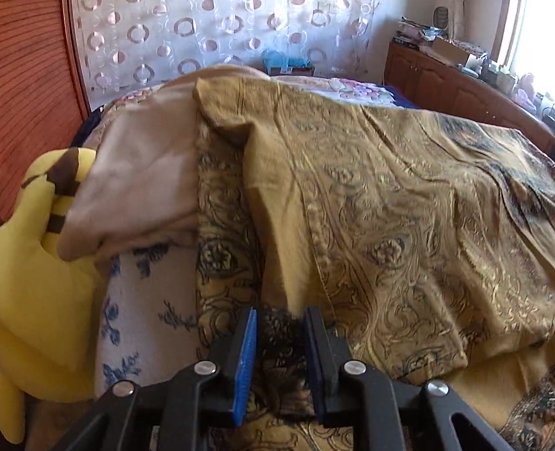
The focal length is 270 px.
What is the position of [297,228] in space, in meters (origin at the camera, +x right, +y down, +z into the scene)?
(0.010, 0.001, 0.142)

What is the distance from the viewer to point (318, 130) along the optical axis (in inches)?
8.62

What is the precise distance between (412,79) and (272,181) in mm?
2153

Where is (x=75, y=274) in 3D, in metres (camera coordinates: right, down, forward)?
(-0.228, 0.050, 0.244)

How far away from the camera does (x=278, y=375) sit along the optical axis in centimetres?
10.3

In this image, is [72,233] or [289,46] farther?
[289,46]

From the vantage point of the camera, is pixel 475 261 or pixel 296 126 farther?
pixel 296 126

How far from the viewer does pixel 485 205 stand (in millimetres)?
175

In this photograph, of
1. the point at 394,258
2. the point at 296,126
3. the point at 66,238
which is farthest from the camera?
the point at 296,126

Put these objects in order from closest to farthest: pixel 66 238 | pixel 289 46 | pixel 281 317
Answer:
pixel 281 317 < pixel 66 238 < pixel 289 46

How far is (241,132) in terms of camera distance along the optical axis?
0.19 m

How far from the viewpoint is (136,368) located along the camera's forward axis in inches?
4.26

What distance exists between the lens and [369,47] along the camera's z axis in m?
1.77

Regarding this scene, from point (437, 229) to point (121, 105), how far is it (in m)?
1.21

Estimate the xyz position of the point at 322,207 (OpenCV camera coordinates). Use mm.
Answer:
(26, -10, 156)

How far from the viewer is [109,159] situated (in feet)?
0.60

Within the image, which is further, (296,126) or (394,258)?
(296,126)

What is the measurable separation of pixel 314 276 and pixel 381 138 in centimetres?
16.7

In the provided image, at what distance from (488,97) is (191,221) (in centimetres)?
173.7

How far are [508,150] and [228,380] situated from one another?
1.511ft

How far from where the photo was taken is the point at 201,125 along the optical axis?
0.20m

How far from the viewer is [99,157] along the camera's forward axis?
7.18 inches

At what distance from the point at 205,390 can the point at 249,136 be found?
0.16 m
